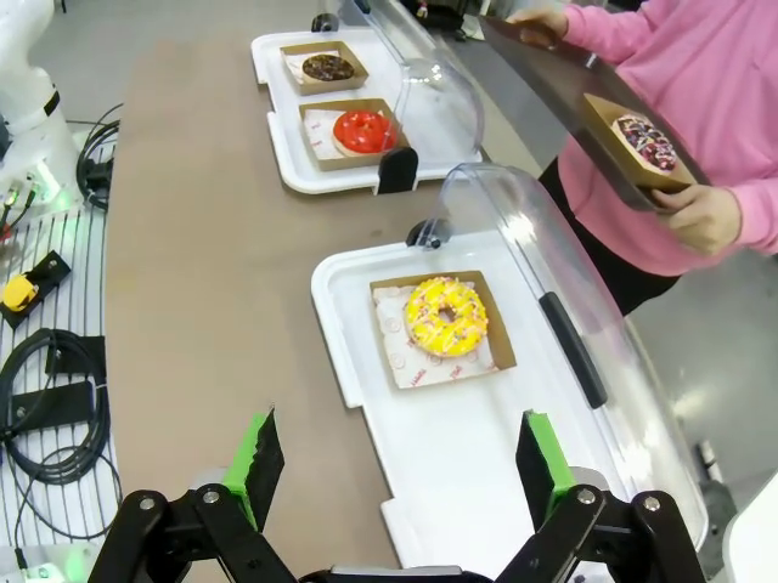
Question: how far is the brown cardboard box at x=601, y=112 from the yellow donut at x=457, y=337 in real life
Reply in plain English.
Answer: From the yellow donut at x=457, y=337 to the brown cardboard box at x=601, y=112 it is 32.0 centimetres.

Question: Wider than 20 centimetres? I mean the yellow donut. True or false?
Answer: False

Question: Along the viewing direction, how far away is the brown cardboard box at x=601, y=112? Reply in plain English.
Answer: The picture puts the brown cardboard box at x=601, y=112 at a depth of 44.8 centimetres.

